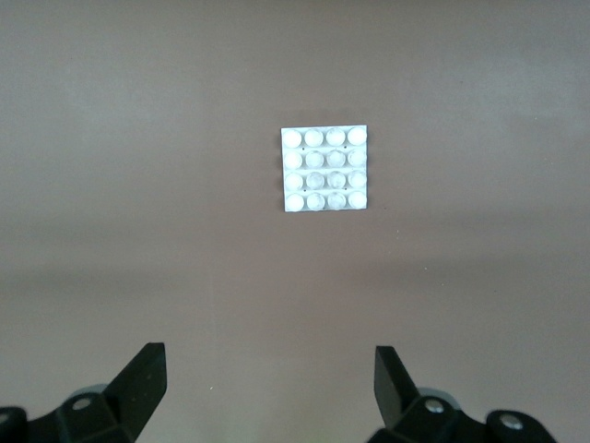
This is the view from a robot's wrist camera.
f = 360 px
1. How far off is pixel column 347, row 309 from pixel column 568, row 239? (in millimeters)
376 millimeters
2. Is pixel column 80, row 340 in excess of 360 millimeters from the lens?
yes
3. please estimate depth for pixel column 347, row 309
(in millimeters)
601 millimeters
